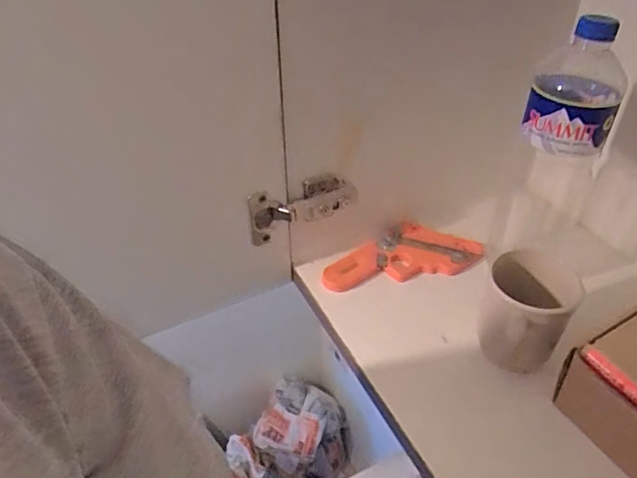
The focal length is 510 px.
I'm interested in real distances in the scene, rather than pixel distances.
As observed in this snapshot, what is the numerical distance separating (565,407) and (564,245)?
0.912ft

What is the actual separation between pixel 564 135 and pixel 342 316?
0.265 m

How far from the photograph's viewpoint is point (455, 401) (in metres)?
0.445

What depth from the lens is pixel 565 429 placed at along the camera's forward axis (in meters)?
0.408

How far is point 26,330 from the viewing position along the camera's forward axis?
216mm

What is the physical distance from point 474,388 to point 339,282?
0.571 feet

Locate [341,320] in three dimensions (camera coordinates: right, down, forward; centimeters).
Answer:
(2.4, 8.1, 50.8)

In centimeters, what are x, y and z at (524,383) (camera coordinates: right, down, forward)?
(18.1, 12.6, 43.7)

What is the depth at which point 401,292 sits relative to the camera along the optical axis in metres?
0.539

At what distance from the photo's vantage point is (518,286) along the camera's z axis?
45.2 cm

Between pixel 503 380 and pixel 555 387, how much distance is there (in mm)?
43

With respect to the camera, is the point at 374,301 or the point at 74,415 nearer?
the point at 74,415

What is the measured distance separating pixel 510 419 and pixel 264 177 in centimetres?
31.2

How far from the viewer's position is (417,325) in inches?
19.75

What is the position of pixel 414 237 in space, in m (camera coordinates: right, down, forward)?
(0.114, -0.002, 0.598)

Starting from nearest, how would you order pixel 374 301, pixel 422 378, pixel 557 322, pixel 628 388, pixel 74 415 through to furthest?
pixel 74 415 → pixel 628 388 → pixel 557 322 → pixel 422 378 → pixel 374 301

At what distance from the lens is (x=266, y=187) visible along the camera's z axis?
49.0cm

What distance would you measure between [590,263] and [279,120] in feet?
1.378

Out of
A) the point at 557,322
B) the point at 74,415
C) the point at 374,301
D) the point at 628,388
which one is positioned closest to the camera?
the point at 74,415

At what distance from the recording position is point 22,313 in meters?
0.219

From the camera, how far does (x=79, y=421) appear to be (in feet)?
0.764

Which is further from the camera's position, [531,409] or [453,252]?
[453,252]

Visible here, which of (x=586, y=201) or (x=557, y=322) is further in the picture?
(x=586, y=201)
